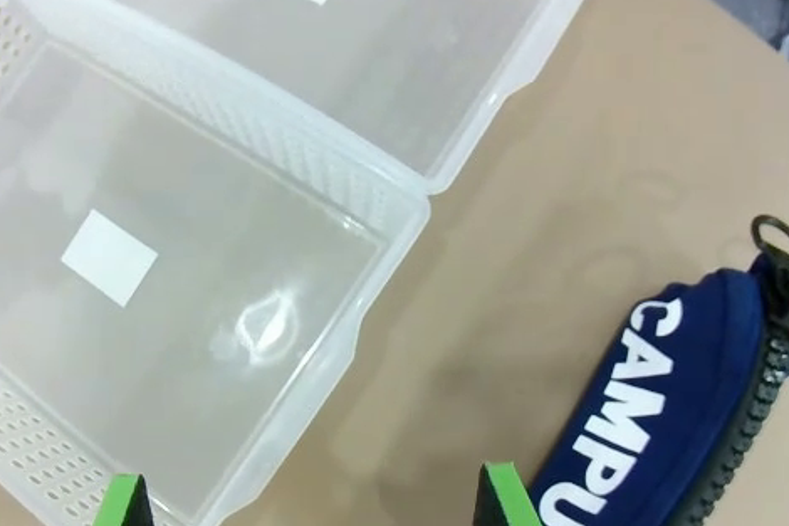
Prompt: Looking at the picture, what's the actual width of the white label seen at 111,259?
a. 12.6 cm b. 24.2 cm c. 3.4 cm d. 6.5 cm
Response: c

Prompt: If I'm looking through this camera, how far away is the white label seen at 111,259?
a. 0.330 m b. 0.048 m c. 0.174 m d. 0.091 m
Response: a

